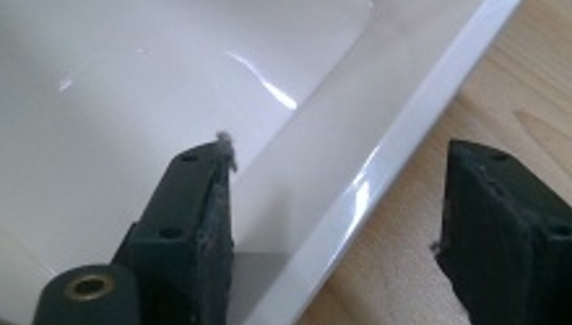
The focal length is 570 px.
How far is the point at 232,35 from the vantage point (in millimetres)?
176

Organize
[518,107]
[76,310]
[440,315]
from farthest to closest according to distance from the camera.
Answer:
[518,107] > [440,315] > [76,310]

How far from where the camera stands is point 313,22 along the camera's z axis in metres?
0.178

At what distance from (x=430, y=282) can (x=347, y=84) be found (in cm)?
5.9

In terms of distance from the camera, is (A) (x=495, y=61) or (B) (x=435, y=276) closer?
(B) (x=435, y=276)

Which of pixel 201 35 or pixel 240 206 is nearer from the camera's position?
pixel 240 206

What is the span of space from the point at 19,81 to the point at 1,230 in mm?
49

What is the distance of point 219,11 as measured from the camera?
0.589 ft

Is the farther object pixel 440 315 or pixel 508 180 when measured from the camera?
pixel 440 315

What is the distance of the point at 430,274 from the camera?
0.468 feet

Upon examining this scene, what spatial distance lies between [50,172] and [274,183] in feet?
0.207

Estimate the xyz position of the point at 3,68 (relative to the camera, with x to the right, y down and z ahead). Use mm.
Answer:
(-86, -29, 171)

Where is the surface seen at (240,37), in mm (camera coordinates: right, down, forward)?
(-14, -39, 175)

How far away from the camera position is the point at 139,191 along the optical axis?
5.93 inches

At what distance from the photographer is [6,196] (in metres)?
0.151

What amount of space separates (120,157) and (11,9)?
6.8 cm

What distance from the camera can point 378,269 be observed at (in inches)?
5.65

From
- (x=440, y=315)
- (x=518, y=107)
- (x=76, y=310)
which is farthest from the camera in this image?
(x=518, y=107)

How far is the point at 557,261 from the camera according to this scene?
70 mm

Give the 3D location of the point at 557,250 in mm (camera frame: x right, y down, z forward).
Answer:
(33, 11, 69)

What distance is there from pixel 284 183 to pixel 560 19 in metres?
0.109

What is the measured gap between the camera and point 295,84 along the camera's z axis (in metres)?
0.168

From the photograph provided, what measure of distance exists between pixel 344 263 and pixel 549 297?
76mm
